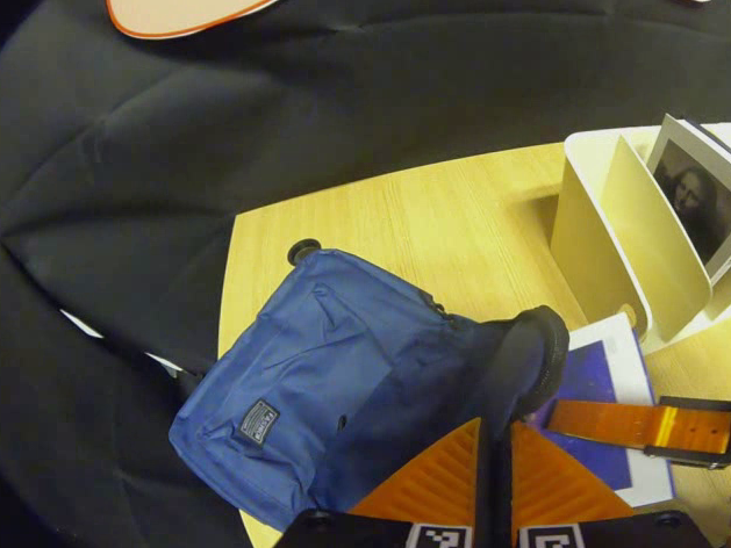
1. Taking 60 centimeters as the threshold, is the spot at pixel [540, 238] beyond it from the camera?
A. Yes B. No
B
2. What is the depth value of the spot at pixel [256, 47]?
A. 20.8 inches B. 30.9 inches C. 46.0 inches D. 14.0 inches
D
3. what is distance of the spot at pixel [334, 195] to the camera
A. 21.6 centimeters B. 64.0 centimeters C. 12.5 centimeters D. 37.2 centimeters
B
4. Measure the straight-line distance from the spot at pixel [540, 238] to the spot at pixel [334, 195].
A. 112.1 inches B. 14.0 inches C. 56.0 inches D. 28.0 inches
B
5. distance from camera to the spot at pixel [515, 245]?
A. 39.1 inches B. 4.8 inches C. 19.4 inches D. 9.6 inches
C
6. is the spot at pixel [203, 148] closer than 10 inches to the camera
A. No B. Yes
A
